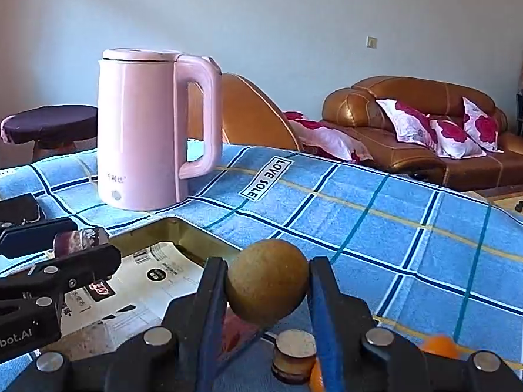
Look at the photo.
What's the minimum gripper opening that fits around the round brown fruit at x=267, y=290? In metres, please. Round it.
0.03 meters
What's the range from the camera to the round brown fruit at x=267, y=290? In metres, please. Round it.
0.10 meters
